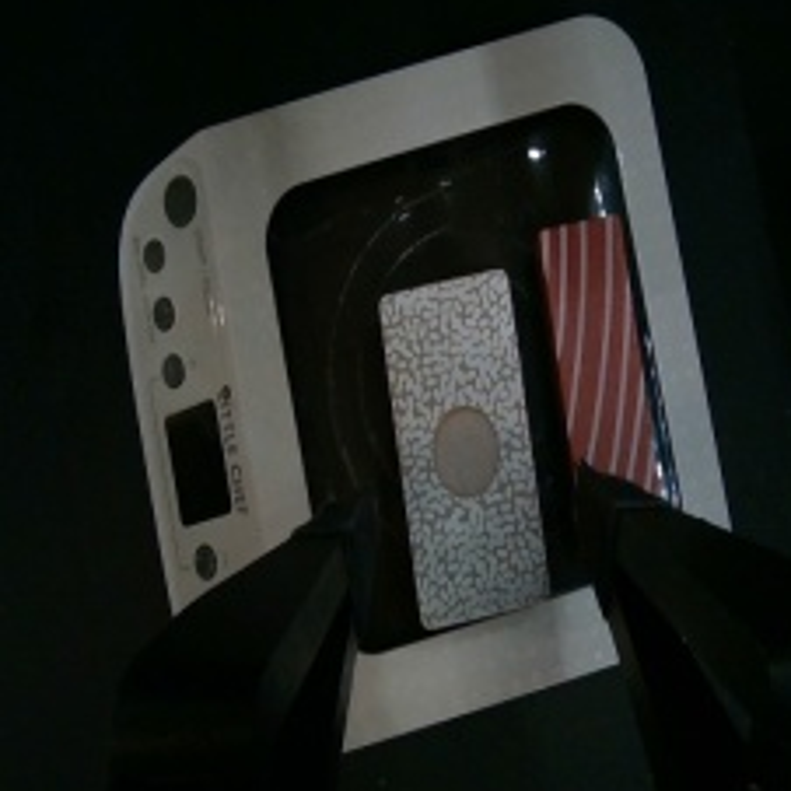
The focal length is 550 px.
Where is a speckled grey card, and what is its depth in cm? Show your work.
Pixel: (467, 446)
Opposite edges: (402, 458), (526, 441)
Size in the image = √((526 - 402)² + (458 - 441)²) = 125 px
True size ≈ 3.8 cm
Depth = focal length · true size / size in the image = 550 · 3.8 / 125 = 16.7 cm
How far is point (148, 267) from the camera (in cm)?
19.6
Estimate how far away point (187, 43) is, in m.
0.208
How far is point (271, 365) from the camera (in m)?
0.188
